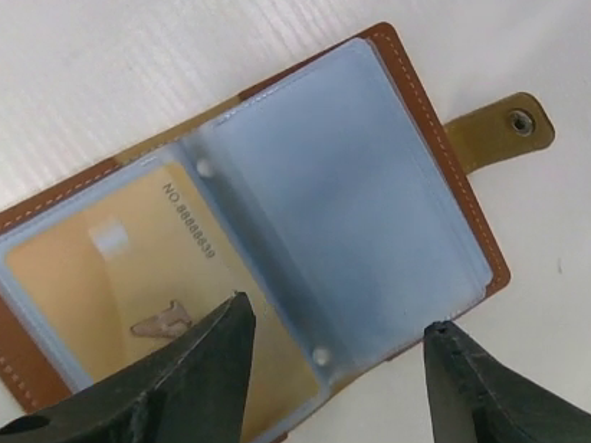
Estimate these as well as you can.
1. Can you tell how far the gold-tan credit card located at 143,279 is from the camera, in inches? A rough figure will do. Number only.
7
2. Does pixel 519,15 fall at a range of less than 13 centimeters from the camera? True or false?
false
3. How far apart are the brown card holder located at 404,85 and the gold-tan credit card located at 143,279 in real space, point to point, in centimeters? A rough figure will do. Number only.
11
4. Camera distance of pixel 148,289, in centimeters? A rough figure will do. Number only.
17
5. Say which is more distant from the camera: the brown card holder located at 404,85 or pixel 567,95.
pixel 567,95
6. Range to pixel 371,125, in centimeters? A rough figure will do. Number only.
18
